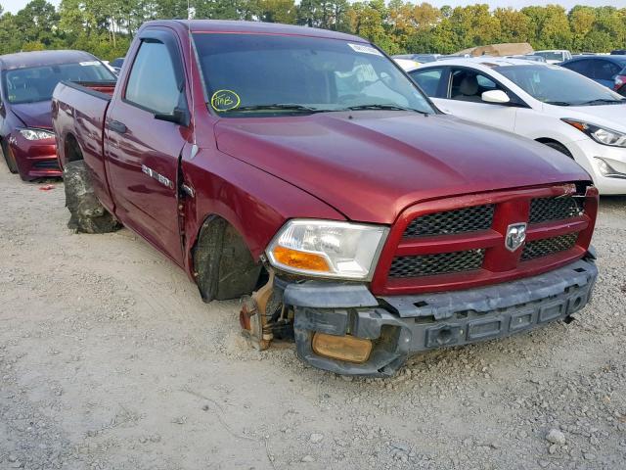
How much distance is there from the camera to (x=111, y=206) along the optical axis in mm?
5051

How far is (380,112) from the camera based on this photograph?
3.92 meters

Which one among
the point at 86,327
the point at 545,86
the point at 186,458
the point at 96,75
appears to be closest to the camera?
the point at 186,458

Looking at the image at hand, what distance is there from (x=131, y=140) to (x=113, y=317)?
3.89 ft

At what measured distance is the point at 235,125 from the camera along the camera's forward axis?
340 cm

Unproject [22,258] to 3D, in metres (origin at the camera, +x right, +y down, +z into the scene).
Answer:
(-2.42, 0.20, 5.21)

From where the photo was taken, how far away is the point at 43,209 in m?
6.97

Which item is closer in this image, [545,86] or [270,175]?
[270,175]

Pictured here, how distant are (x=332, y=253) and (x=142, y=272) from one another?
2.59 metres

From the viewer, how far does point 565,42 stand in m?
66.9

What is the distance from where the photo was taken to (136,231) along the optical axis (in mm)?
4652

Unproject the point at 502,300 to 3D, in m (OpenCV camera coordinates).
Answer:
(0.86, 0.30, 2.87)

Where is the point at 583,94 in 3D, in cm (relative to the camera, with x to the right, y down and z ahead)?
(322, -167, 748)

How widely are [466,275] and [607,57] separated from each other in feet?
41.7

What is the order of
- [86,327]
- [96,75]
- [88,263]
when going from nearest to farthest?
[86,327], [88,263], [96,75]

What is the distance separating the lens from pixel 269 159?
9.94 feet

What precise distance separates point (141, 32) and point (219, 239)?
210 cm

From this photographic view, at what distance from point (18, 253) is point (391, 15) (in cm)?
7688

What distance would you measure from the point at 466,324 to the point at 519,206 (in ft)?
2.01

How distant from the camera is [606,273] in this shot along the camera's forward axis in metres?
4.75

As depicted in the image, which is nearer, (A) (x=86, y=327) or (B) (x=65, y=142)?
(A) (x=86, y=327)

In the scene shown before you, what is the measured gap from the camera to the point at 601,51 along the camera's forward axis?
62750mm

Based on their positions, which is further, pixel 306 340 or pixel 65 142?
pixel 65 142
